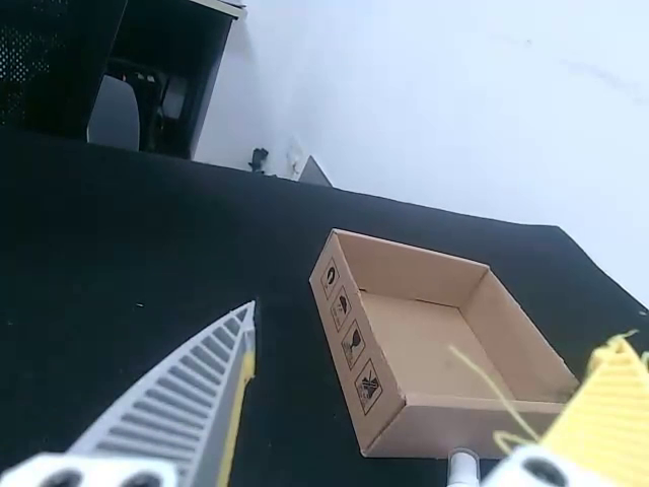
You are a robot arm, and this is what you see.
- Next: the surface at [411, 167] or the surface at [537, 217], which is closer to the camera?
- The surface at [537, 217]
